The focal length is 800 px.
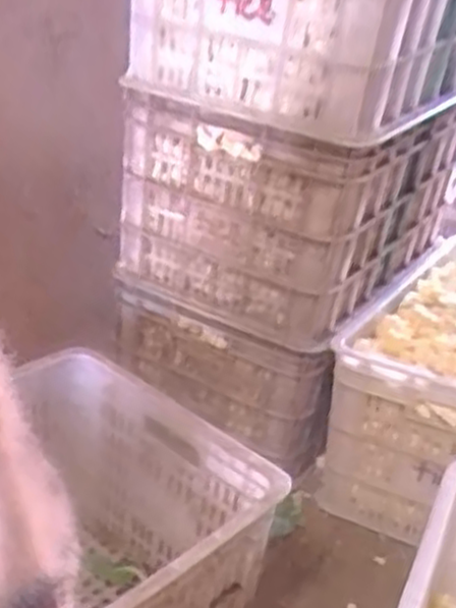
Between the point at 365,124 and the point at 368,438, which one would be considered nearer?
the point at 365,124

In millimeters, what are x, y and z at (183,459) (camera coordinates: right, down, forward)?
(-53, 188, 949)

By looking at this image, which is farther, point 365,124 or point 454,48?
point 454,48

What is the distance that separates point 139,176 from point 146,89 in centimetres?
11.8

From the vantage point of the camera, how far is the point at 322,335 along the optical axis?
1.15 metres

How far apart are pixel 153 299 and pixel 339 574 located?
0.50m

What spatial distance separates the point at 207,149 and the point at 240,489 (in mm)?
465

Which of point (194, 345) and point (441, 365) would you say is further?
point (194, 345)

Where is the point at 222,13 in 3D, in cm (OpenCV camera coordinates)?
(-1.1, -34.4, 105.6)

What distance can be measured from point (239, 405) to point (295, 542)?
0.23 metres

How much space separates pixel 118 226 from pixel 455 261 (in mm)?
575

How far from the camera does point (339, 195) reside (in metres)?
1.03

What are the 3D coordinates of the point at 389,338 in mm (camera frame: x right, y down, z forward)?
(227, 54, 1169)

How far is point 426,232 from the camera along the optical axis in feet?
4.58

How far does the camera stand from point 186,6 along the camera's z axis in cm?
107.8

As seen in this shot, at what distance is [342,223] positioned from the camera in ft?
3.46

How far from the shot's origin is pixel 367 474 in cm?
116.6

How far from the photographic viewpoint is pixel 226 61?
106.0 cm

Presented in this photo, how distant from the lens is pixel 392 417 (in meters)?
1.10

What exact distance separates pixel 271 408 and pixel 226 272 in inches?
8.50

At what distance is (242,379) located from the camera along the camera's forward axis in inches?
47.73
